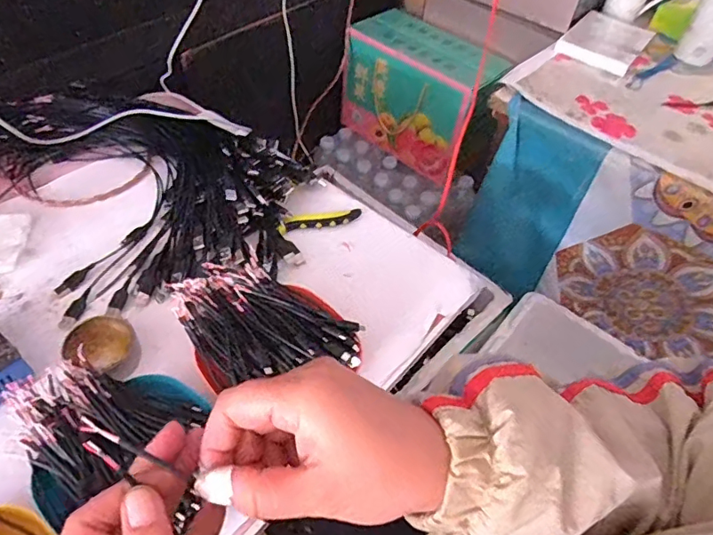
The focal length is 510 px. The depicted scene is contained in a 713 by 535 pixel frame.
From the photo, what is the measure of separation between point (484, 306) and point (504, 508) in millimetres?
752

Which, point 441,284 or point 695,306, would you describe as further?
point 695,306

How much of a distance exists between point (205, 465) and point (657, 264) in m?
0.766

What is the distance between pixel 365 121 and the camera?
1.184 metres

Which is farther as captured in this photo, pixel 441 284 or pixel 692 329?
pixel 692 329

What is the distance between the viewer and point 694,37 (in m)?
0.909

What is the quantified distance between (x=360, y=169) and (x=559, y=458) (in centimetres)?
98.1

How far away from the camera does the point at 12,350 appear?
1.474 feet

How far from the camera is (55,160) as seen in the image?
0.658 metres

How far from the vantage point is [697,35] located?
0.901 meters

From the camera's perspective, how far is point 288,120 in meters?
1.096

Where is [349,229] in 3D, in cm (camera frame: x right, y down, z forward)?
(-0.8, -4.6, 62.1)

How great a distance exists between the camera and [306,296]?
0.503 meters

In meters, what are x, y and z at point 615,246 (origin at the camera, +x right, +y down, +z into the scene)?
(0.409, -0.033, 0.818)

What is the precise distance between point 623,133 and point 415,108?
423 mm

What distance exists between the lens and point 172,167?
0.646 m

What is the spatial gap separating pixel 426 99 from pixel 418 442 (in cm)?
90.0

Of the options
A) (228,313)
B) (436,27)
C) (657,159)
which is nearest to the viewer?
(228,313)

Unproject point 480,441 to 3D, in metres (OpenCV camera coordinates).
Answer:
(0.059, 0.083, 0.245)

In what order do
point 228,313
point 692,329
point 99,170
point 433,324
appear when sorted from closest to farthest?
point 228,313 < point 433,324 < point 99,170 < point 692,329

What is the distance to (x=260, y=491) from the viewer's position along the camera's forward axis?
22.9cm

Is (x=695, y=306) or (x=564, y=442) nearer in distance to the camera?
(x=564, y=442)

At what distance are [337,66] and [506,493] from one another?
102.8 centimetres
